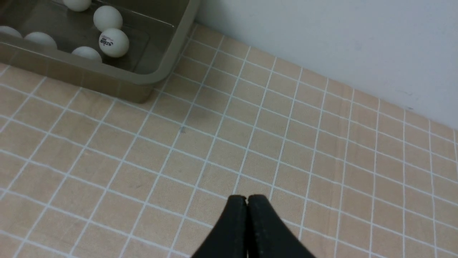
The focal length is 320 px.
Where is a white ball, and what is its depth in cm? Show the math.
Pixel: (107, 15)
Opposite edges: (93, 20), (121, 16)
Size in pixels = √((121 - 93)² + (20 - 16)²) = 28 px
Actual size ≈ 4.0 cm
Distance from the camera = focal length × actual size / size in pixels = 320 × 4.0 / 28 = 45.7 cm
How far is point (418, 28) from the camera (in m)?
0.446
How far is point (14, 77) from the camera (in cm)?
41.9
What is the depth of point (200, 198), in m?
0.399
